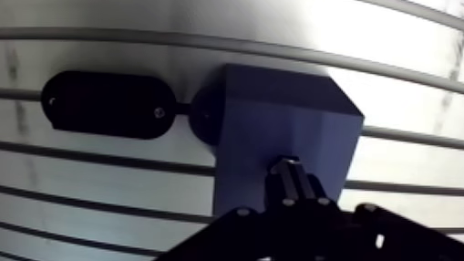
To fit around the black oblong holder, the fingers should spread 0.044 m.
From the camera's viewpoint, the farther of the black oblong holder and the blue block is the black oblong holder.
